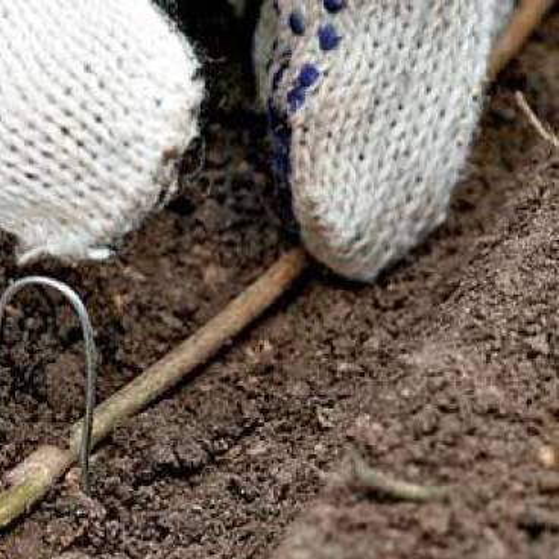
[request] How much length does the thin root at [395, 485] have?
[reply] That's around 1.8 cm.
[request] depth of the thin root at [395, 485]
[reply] Its depth is about 45.9 cm.
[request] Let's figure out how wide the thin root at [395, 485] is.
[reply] Best guess: 0.4 cm.
